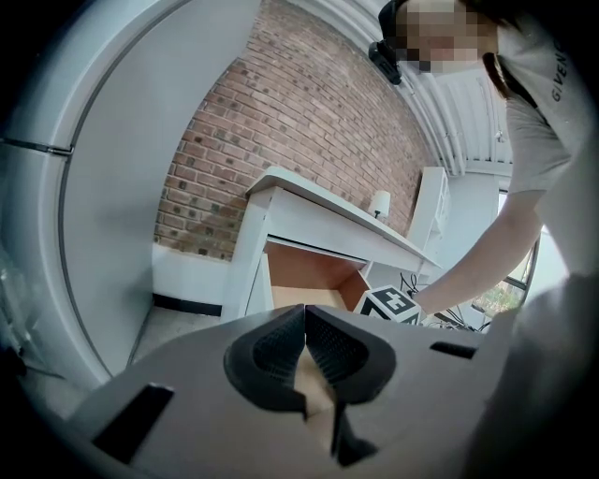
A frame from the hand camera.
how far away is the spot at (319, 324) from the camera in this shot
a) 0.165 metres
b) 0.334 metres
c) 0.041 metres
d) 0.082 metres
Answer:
d)
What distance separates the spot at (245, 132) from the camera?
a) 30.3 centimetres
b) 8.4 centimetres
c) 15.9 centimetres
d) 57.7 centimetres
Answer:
d)
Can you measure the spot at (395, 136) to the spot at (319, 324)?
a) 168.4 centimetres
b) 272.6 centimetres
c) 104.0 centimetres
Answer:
a)
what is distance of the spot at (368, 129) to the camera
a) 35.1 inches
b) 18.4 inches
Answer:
a)
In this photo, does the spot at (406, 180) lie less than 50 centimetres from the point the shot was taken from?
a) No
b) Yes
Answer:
a)
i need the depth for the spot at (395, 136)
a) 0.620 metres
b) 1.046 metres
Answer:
b)
